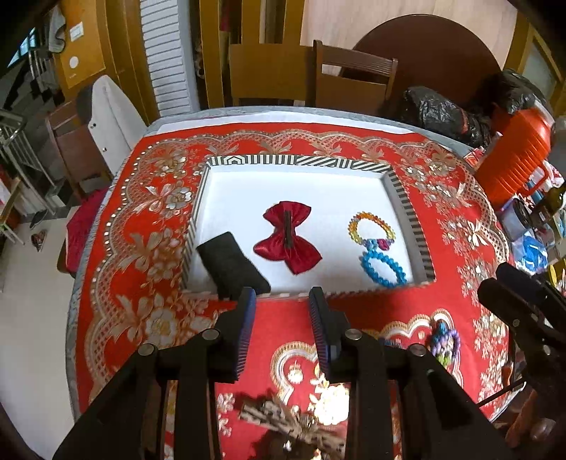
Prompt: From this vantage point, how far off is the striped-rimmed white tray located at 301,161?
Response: around 35.1 cm

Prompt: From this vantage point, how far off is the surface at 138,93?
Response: around 69.9 cm

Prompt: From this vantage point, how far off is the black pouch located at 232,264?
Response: around 23.4 cm

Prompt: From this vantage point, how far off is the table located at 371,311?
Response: around 25.4 cm

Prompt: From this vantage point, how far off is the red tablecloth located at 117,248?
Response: around 27.3 cm

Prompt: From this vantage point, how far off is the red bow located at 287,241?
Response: around 27.9 cm

